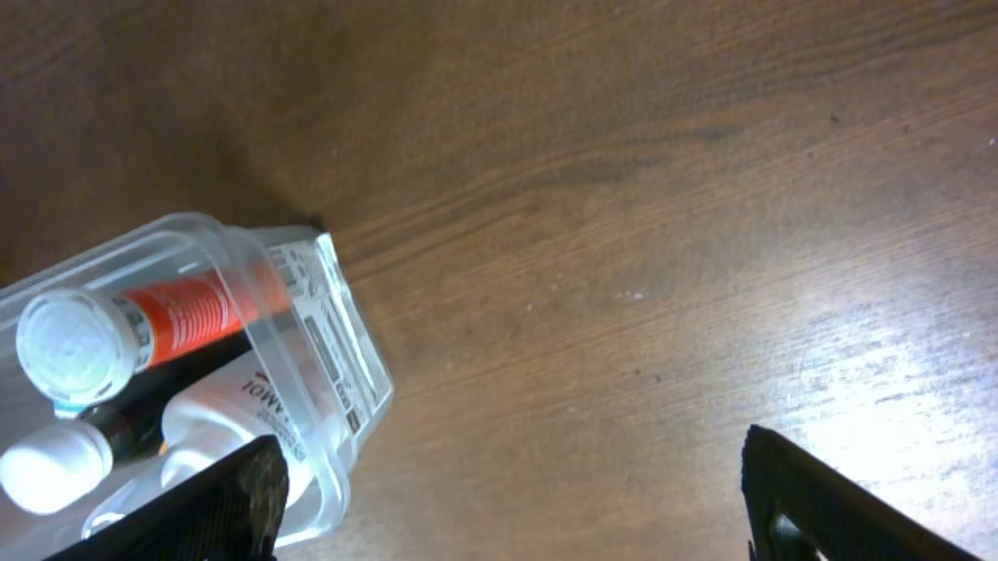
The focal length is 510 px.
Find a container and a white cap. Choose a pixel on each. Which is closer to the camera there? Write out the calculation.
Container: at (314, 345), depth ≈ 21.1 cm
White cap: at (56, 465), depth ≈ 18.6 cm
Compare the depths: 18.6 < 21.1
Closer to the camera: white cap
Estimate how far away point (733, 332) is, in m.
0.26
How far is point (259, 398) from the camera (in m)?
0.20
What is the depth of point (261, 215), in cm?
27.9
